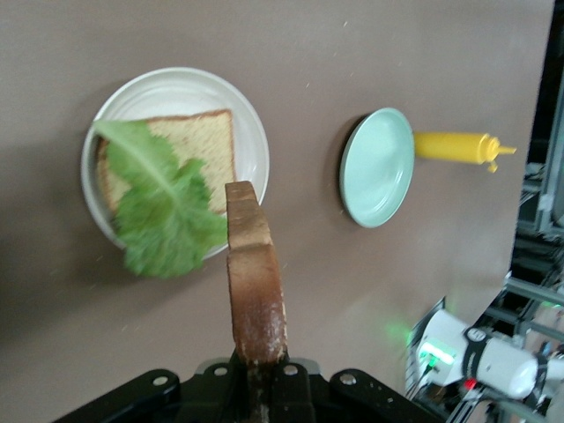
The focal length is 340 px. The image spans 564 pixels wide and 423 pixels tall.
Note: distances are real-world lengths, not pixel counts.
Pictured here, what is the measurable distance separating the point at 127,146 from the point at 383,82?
45.7 cm

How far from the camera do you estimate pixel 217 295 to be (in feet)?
1.46

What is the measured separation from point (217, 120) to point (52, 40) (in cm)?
15.4

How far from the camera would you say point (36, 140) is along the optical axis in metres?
0.28

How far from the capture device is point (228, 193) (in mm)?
199

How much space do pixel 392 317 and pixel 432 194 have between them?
0.30 meters

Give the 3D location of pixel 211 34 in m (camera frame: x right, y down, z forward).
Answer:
(-0.079, -0.194, 0.365)

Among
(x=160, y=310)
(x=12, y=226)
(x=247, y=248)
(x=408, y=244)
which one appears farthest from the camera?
(x=408, y=244)

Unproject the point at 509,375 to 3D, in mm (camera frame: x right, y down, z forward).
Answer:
(523, 374, 788)

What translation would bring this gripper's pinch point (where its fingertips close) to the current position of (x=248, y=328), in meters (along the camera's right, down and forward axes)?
(-0.002, -0.023, -0.046)

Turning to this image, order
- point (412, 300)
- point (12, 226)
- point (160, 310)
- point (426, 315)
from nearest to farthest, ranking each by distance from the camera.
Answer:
point (12, 226), point (160, 310), point (412, 300), point (426, 315)

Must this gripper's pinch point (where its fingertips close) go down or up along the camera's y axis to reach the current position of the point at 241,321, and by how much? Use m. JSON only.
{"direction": "up", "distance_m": 0.025}

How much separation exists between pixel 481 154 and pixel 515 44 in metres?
0.61

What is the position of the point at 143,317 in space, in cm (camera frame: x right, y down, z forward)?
(-15.9, 11.5, 38.2)

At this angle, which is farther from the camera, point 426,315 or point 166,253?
point 426,315

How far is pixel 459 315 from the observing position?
113.1 centimetres

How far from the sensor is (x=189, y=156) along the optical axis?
359mm

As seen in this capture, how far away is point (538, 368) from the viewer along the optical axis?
806 mm

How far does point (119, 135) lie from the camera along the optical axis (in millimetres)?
282

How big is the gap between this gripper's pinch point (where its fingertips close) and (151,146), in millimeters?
214

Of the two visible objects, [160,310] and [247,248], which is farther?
[160,310]

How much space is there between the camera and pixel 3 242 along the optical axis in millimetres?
285

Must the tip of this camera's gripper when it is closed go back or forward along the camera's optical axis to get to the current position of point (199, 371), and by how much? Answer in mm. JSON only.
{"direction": "back", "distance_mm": 45}

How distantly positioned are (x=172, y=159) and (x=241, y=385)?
25.0 cm

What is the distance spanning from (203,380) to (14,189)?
0.27m

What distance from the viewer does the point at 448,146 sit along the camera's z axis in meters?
0.61
